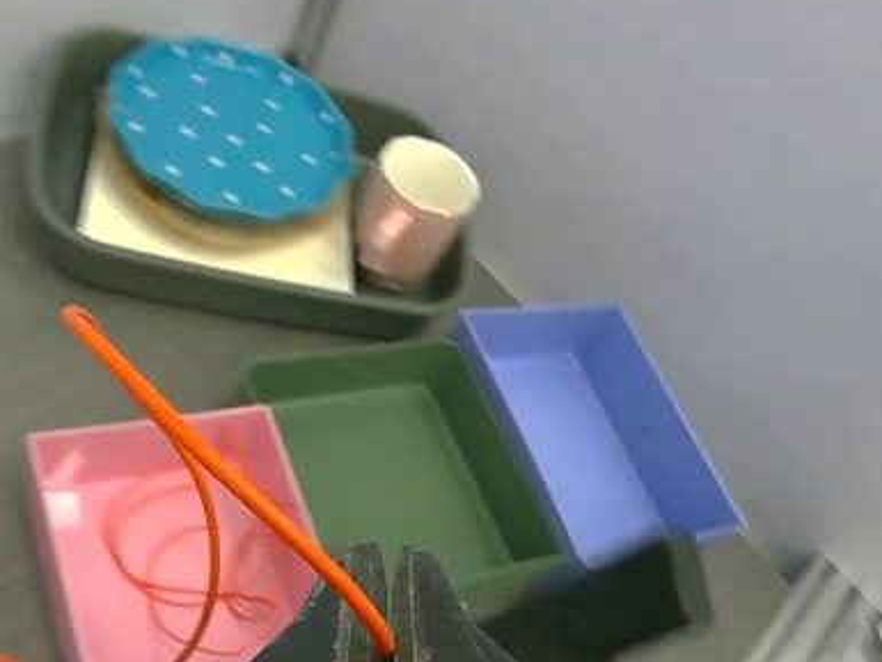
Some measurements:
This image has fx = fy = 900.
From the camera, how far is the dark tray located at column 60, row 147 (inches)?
27 in

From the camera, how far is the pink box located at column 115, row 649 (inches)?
21 in

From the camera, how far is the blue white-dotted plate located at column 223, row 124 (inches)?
29 in

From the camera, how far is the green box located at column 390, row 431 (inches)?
28 in

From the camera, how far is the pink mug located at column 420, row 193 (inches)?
29 in

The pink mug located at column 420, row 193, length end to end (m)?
0.12 m

